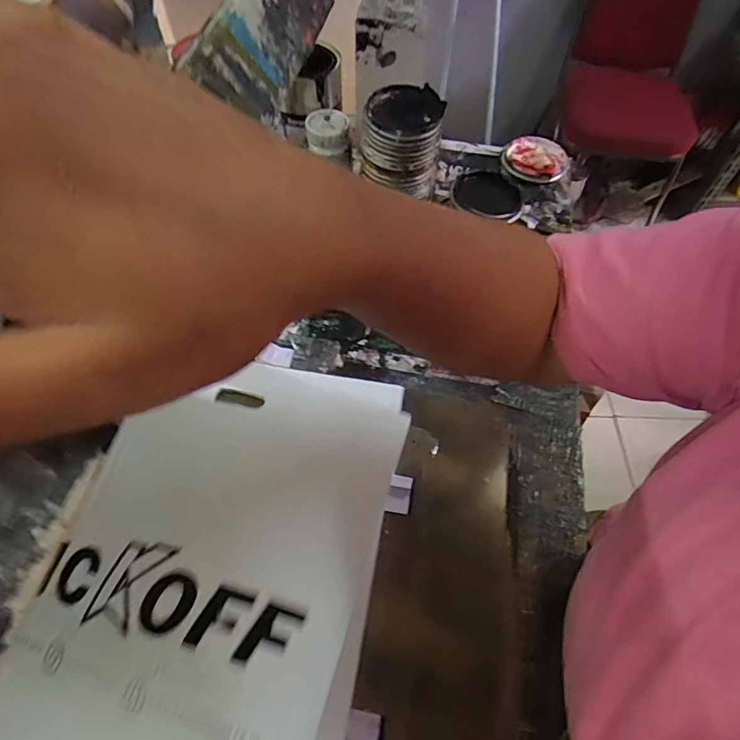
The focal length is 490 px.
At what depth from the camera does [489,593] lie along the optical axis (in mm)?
482

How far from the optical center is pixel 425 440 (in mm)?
558

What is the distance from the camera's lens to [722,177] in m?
1.809

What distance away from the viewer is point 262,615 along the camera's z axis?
33.7 cm

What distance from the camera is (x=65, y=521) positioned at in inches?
4.41

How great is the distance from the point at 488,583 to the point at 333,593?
0.538ft

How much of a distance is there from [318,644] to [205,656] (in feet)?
0.352

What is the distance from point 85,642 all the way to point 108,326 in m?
0.378

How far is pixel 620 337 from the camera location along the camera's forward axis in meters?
0.278

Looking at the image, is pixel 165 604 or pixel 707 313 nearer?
pixel 707 313

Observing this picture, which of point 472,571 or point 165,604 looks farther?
point 472,571

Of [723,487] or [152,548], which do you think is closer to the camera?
[723,487]

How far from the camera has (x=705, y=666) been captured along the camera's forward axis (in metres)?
0.249

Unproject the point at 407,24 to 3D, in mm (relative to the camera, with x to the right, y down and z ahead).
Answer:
(48, -444, 636)

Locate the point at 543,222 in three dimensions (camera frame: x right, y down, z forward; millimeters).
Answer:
(267, -226, 760)

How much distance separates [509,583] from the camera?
484 mm

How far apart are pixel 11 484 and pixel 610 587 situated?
0.352 meters

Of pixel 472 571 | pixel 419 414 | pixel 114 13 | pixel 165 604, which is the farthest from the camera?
pixel 419 414

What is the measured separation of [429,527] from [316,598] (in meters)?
0.150

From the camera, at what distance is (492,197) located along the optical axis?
75.7 centimetres

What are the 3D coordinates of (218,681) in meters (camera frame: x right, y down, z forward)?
(-0.096, 0.197, 0.312)

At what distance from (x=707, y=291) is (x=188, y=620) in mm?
374

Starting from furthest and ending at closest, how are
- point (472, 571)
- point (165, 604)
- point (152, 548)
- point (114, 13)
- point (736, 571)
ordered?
point (472, 571)
point (152, 548)
point (165, 604)
point (736, 571)
point (114, 13)
